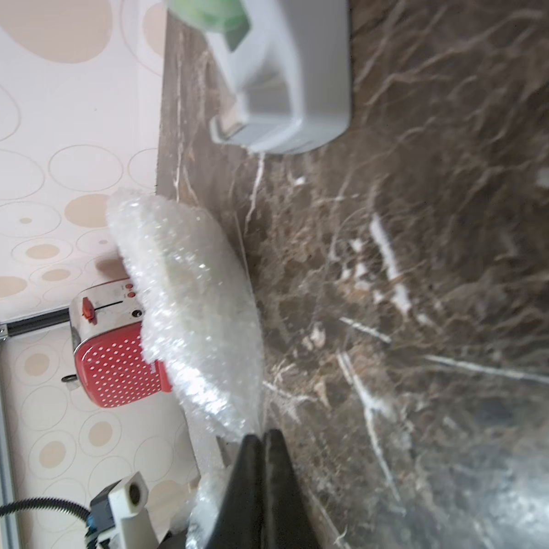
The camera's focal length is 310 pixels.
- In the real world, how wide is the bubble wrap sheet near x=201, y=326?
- About 81 mm
